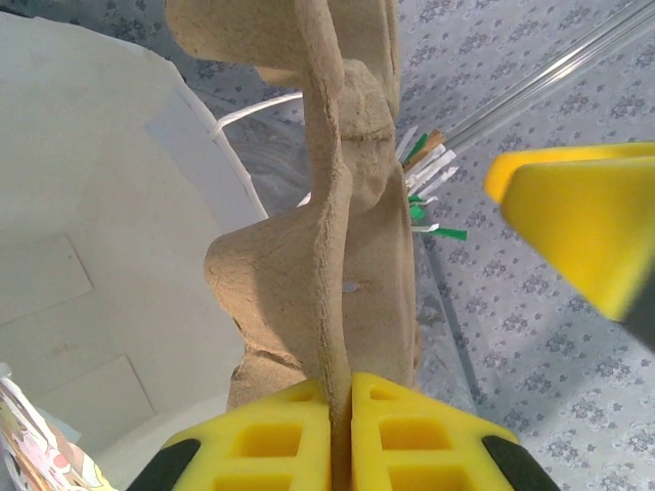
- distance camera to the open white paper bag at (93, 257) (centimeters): 40
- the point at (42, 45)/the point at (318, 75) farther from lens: point at (42, 45)
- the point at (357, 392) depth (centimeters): 8
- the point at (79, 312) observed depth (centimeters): 39
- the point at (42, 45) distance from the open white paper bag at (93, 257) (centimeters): 25
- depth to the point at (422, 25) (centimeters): 62
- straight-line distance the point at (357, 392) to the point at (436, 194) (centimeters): 92
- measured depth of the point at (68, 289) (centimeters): 39
